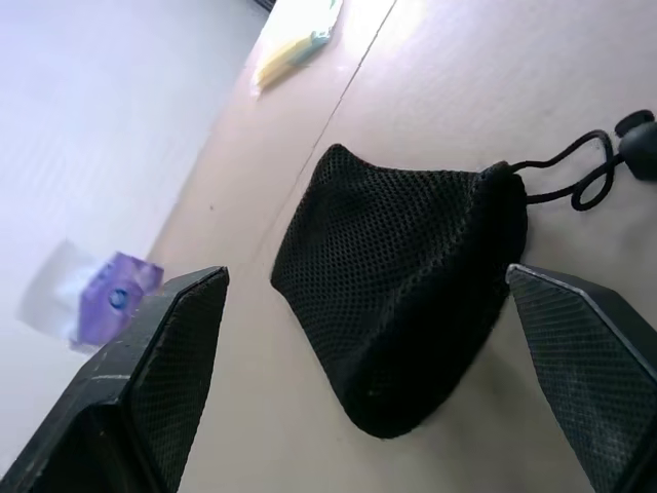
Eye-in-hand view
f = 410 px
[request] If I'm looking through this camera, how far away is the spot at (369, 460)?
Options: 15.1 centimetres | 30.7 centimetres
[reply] 15.1 centimetres
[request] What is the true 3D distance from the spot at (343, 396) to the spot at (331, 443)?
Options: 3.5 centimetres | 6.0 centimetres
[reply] 3.5 centimetres
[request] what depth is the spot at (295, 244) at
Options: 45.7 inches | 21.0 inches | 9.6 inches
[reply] 9.6 inches
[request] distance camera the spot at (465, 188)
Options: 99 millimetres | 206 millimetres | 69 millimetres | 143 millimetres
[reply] 143 millimetres
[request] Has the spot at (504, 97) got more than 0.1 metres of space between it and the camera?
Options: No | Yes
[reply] Yes
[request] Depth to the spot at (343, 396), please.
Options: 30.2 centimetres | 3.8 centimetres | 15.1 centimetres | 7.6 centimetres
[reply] 15.1 centimetres
